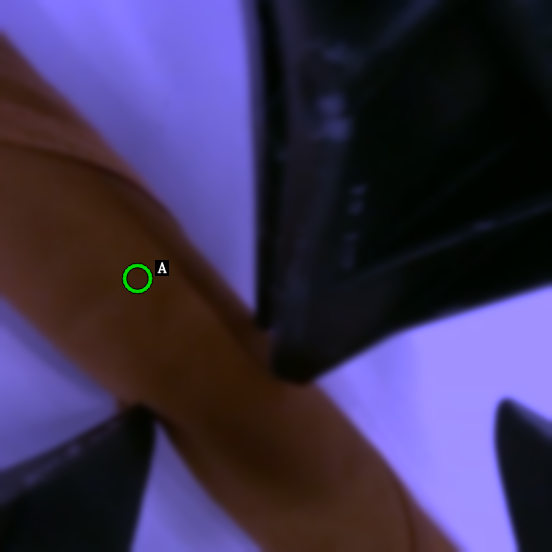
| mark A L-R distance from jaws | Left: 0.039 metres |
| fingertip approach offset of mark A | 0.012 metres |
